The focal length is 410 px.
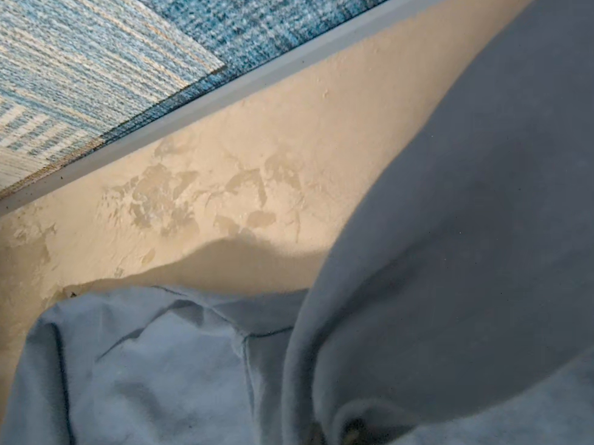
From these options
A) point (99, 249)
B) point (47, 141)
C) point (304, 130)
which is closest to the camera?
point (304, 130)

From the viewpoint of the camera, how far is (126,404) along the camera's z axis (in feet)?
0.832

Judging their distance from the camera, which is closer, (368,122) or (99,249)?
(368,122)

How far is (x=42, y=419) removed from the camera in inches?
11.15

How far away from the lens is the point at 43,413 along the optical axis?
285 millimetres

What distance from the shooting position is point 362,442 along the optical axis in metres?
0.085

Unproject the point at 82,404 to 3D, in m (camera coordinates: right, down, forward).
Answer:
(-0.137, 0.111, 0.280)

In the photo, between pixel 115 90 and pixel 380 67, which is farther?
pixel 115 90

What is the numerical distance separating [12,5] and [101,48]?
0.042m

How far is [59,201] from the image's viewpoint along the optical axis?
33.5 centimetres

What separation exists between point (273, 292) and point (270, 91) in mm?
101

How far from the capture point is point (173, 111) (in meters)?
0.298

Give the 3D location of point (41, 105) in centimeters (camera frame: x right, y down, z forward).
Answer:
(-17.0, -7.4, 29.3)

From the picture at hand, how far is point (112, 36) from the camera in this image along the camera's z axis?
0.773 feet

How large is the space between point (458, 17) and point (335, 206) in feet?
0.309

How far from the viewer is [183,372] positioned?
23.7 centimetres

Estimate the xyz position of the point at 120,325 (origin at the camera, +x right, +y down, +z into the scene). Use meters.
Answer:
(-0.109, 0.060, 0.268)

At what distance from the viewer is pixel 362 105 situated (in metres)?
0.193

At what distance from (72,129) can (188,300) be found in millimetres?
172

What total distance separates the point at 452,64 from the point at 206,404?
0.655 feet

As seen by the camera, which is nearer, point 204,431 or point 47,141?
point 204,431

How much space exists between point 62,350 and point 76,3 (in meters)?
0.212

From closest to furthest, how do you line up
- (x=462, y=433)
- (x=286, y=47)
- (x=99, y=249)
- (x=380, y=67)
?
(x=462, y=433)
(x=380, y=67)
(x=286, y=47)
(x=99, y=249)
